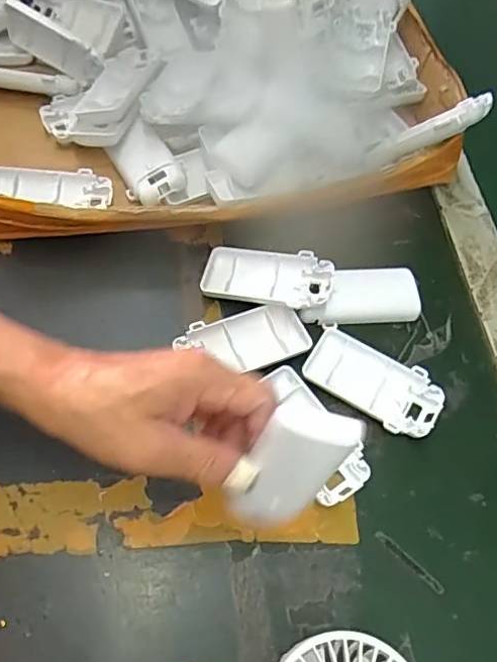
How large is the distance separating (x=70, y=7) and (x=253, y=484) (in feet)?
1.546

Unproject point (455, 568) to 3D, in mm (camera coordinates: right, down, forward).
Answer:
(130, 152, 365)

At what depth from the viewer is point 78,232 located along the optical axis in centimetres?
43.7

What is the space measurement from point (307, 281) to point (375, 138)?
0.493 ft

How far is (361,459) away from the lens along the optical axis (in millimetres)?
378

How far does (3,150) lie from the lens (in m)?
0.486

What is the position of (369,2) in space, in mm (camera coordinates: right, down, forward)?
(110, -302, 548)

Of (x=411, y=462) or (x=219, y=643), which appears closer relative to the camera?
(x=219, y=643)

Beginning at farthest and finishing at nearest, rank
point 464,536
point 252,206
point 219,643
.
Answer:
1. point 252,206
2. point 464,536
3. point 219,643

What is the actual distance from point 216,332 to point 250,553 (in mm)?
153

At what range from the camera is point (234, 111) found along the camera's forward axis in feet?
1.557

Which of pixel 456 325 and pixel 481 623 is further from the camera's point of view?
pixel 456 325

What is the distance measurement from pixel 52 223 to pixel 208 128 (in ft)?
0.501

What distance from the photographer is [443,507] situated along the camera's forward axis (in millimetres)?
384

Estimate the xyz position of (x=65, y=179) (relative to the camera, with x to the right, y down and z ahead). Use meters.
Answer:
(-0.148, -0.121, 0.459)

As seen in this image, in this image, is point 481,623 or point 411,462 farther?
point 411,462

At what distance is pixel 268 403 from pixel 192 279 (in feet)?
0.586

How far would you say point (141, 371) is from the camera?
0.279 metres

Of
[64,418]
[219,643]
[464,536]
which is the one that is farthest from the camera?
[464,536]

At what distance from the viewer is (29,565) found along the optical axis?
33.6 centimetres

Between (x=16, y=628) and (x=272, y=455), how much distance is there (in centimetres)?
18.6

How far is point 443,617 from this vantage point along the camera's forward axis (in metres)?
0.351

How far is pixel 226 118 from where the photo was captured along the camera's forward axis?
47.5 cm
